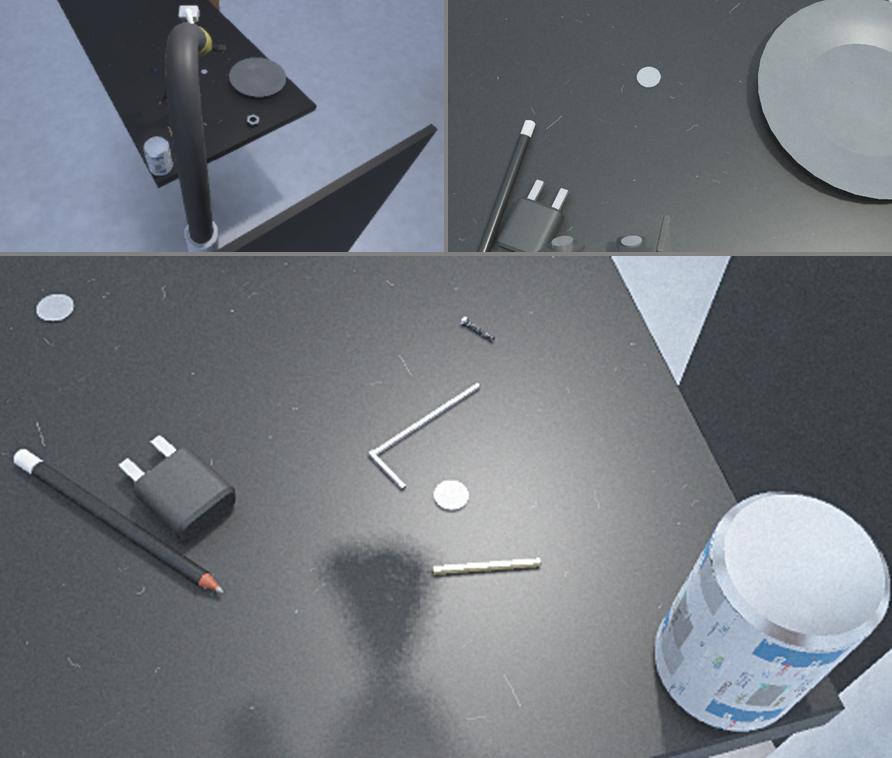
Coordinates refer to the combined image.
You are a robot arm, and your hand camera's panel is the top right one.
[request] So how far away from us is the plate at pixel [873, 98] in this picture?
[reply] approximately 47.2 centimetres
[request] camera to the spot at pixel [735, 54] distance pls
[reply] approximately 50.0 centimetres
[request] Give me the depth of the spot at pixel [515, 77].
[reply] approximately 49.0 centimetres
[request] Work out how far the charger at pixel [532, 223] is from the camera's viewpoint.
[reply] approximately 40.8 centimetres
